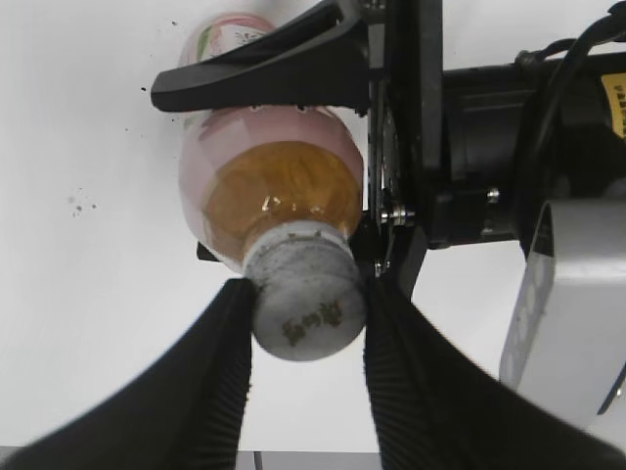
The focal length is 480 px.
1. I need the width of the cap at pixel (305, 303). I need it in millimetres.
Approximately 25 mm.
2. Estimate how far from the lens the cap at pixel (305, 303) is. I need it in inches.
Approximately 4.3 in.
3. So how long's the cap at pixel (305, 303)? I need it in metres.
Approximately 0.036 m.
